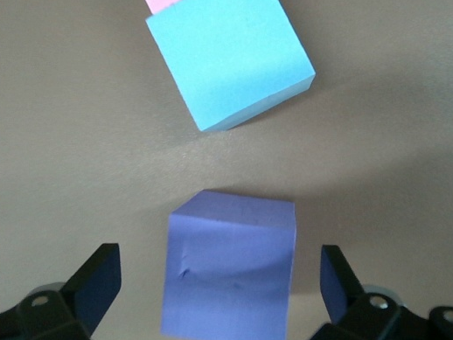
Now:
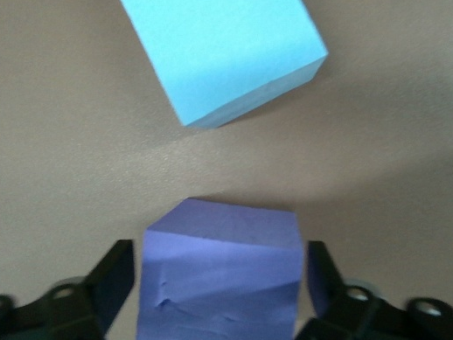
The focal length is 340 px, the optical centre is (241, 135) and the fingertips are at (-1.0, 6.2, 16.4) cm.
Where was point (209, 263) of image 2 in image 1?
[221, 240]
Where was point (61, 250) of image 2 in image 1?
[96, 234]
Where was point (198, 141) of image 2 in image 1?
[211, 141]
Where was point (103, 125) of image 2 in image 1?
[131, 128]
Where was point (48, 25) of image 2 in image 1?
[82, 43]
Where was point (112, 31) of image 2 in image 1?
[137, 47]
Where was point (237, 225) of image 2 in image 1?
[244, 211]
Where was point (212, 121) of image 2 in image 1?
[223, 126]
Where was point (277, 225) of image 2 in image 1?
[278, 212]
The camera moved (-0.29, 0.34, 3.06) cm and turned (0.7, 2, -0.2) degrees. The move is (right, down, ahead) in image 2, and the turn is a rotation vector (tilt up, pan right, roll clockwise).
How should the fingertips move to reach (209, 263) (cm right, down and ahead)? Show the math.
In image 1: (221, 240)
Lens distortion: small
With the camera's turn undone = (221, 240) rotated by (-0.7, -2, 0.2) degrees = (209, 245)
Parallax in y = 245 - 263 = -18 px
Pixels from centre = 245 - 135 = 110 px
Depth = (focal length × move down - pixels from centre × move ahead) / parallax = (340 × 0.34 - 110 × 3.06) / (-18) = (115.6 - 336.6) / (-18) = -221 / (-18) = 12.3 cm
Right of the camera = (x - centre x) × depth / focal length = (209 - 241) × 12.3 / 340 = -1.2 cm
Down from the camera = (y - centre y) × depth / focal length = (263 - 135) × 12.3 / 340 = 4.6 cm
From the fingertips = (right, down, depth) - fingertips = (-1.2, 4.6, 12.3) - (-1.0, 6.2, 16.4) = (-0.2, -1.6, -4.1) cm
If I closed now, would that point be between the fingertips? no
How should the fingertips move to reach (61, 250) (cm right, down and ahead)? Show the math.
In image 1: (96, 234)
Lens distortion: small
With the camera's turn undone = (96, 234) rotated by (-0.7, -2, 0.2) degrees = (81, 240)
Parallax in x = 81 - 61 = 20 px
Pixels from centre = 81 - 241 = -160 px
Depth = (focal length × move right - pixels from centre × move ahead) / parallax = (340 × (-0.29) - (-160) × 3.06) / 20 = (-98.6 - (-489.6)) / 20 = 391 / 20 = 19.6 cm
Right of the camera = (x - centre x) × depth / focal length = (61 - 241) × 19.6 / 340 = -10.4 cm
Down from the camera = (y - centre y) × depth / focal length = (250 - 135) × 19.6 / 340 = 6.6 cm
From the fingertips = (right, down, depth) - fingertips = (-10.4, 6.6, 19.6) - (-1.0, 6.2, 16.4) = (-9.4, 0.4, 3.2) cm
If I closed now, would that point be between the fingertips? no
